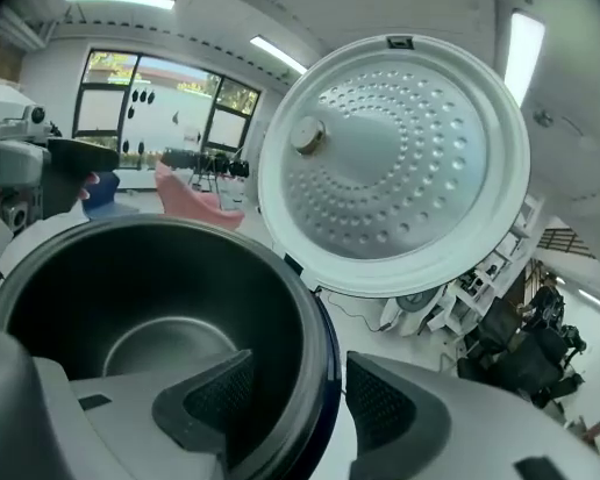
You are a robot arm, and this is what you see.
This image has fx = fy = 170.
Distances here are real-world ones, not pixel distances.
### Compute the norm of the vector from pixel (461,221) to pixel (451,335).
3232 mm

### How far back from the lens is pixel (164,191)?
1048 mm

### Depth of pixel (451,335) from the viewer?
1936 mm

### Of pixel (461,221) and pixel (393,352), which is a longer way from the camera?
pixel (393,352)

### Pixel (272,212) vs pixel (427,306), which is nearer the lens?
pixel (272,212)

